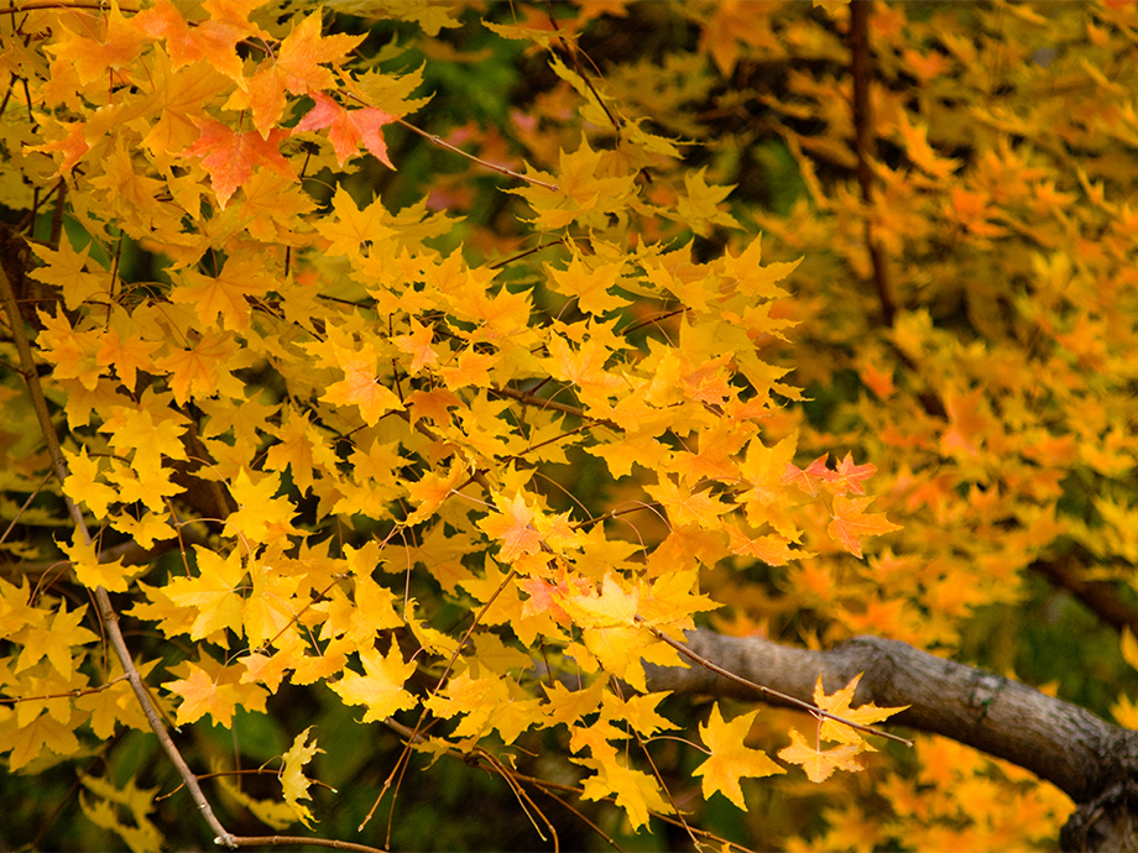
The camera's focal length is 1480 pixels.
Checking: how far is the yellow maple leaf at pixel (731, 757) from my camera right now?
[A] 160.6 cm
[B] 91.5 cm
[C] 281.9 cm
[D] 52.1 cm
[B] 91.5 cm
